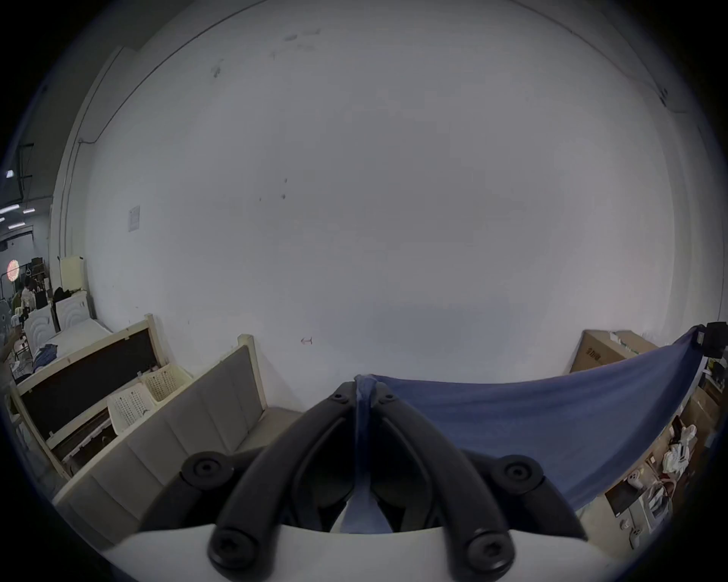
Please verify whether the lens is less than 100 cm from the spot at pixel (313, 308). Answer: yes
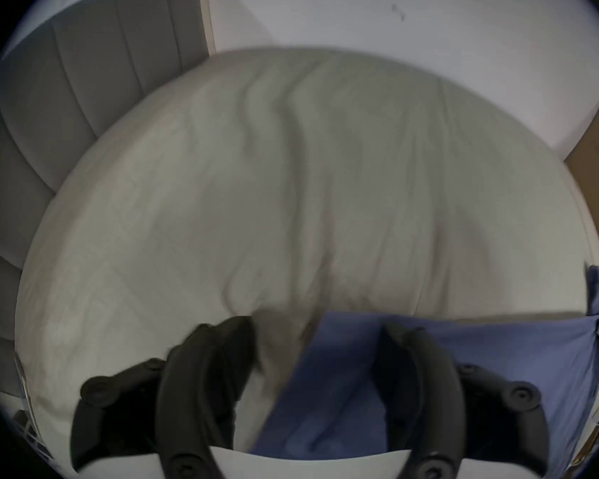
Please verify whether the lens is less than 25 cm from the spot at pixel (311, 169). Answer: yes
